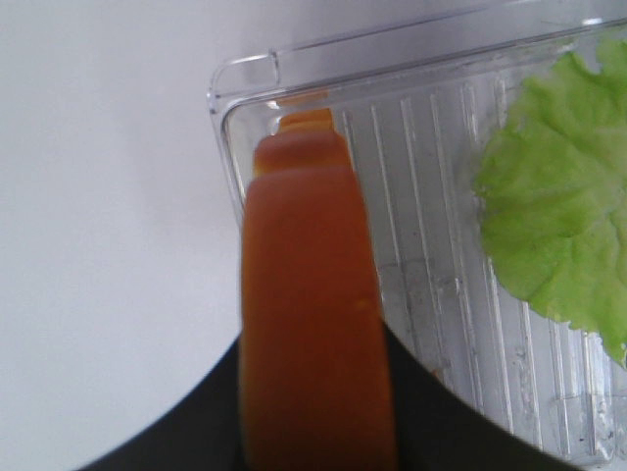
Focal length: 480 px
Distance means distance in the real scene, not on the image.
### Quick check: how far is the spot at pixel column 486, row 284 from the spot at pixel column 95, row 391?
17.1 centimetres.

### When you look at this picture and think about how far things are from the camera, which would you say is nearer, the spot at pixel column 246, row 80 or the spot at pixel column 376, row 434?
The spot at pixel column 376, row 434.

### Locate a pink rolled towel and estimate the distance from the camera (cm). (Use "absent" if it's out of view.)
absent

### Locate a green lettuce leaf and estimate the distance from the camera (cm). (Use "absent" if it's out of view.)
column 558, row 226, 17.2 centimetres

